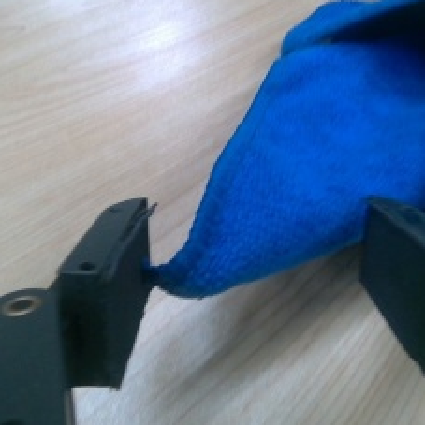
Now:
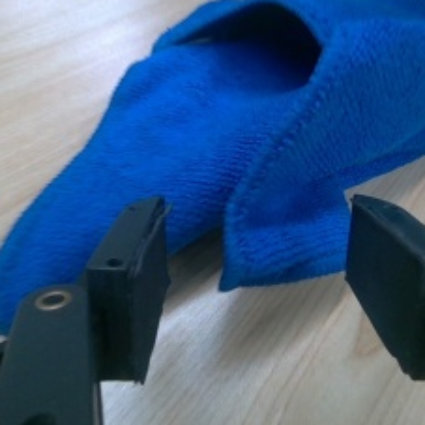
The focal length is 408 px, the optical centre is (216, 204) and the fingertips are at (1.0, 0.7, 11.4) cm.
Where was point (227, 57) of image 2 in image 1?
[370, 63]
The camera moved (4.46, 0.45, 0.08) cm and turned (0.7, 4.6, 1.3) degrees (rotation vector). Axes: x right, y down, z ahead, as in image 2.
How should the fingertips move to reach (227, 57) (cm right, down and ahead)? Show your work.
Same point in image 1: (370, 63)
Lens distortion: small
Without the rotation = (370, 63) rotated by (-0.7, -4.6, -1.3) degrees = (330, 69)
Parallax in x = 330 - 227 = 103 px
Pixels from centre = 330 - 216 = 114 px
Depth = (focal length * move right - pixels from centre * move ahead) / parallax = (408 * 4.46 - 114 * 0.08) / 103 = (1819.68 - 9.12) / 103 = 1810.56 / 103 = 17.6 cm
Right of the camera = (x - centre x) * depth / focal length = (227 - 216) * 17.6 / 408 = 0.5 cm
Down from the camera = (y - centre y) * depth / focal length = (57 - 204) * 17.6 / 408 = -6.3 cm
Offset = (right, down, depth) - fingertips = (0.5, -6.3, 17.6) - (1.0, 0.7, 11.4) = (-0.5, -7.0, 6.2) cm
Between the fingers? no
